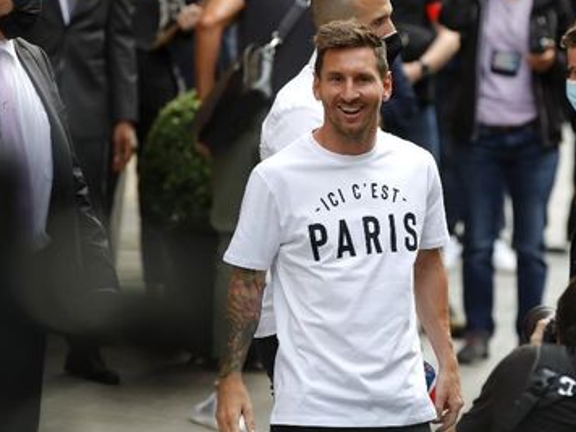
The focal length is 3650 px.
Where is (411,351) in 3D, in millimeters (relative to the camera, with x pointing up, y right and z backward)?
(-307, 279, -8229)

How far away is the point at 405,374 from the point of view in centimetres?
811

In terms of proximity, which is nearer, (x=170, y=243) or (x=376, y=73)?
(x=376, y=73)

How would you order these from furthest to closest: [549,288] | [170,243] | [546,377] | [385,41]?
[549,288], [170,243], [385,41], [546,377]

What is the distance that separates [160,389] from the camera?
347 centimetres

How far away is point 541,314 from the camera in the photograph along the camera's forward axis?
367 inches

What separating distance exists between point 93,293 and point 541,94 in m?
13.1

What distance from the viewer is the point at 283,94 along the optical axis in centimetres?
962

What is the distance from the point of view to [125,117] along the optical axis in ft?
49.7

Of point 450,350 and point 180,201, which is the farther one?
point 180,201

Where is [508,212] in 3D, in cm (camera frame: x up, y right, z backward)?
(2, 154, -2548)

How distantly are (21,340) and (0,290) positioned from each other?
0.22m

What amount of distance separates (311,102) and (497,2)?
718 centimetres

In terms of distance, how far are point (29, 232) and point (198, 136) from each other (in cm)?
1007

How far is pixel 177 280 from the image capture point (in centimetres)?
401

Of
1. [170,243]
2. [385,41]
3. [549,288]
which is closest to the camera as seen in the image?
[385,41]

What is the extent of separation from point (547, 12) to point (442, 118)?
7.57ft

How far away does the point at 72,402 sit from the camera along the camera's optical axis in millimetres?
4738

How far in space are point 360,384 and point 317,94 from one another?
0.80 metres

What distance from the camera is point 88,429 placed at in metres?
3.47

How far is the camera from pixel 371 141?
26.9 feet

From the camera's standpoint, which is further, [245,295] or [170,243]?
[170,243]

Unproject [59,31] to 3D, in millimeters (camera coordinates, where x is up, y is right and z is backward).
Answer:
(711, -883, -14082)
